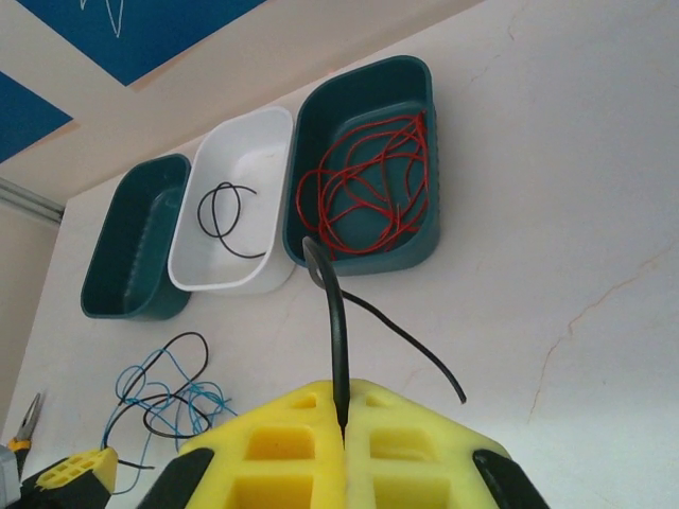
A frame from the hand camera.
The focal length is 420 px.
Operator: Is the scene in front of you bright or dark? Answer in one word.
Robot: Bright
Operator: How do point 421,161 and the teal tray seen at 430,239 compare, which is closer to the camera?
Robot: The teal tray seen at 430,239.
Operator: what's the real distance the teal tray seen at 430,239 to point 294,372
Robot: 8.0 in.
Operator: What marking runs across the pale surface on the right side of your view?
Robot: Thin, brownish, crack-like veins run across it.
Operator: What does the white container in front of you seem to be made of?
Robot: It seems to be made of plastic.
